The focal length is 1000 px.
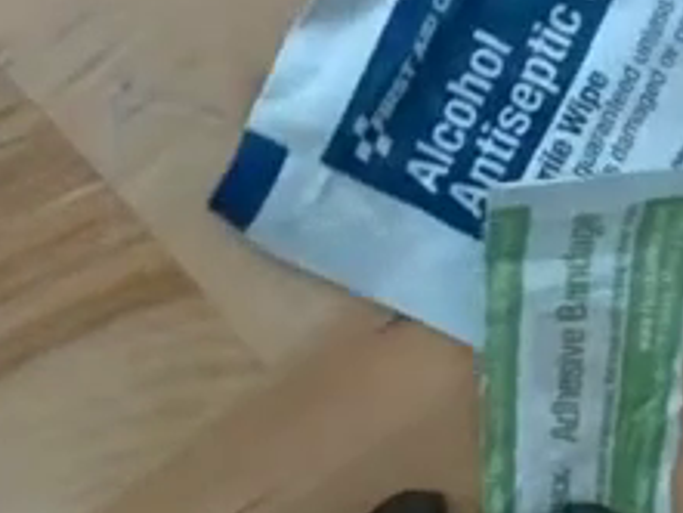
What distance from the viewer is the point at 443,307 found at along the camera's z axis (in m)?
0.09

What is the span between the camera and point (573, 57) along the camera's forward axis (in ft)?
0.28

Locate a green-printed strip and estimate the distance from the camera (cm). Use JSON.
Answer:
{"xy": [576, 375], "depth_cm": 9.4}

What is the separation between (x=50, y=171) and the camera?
8.7 cm

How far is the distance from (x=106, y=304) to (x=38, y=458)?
17 mm

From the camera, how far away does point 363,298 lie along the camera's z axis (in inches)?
3.59

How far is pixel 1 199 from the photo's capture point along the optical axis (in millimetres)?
87

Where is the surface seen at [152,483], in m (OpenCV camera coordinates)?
(-0.018, 0.022, 0.095)

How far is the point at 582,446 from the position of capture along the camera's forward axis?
96 mm

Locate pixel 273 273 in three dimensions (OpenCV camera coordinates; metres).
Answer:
(-0.006, 0.002, 0.090)

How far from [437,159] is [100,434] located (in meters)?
0.04

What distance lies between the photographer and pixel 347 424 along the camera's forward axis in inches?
3.72

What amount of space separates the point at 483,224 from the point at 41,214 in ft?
0.13

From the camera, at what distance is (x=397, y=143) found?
87mm
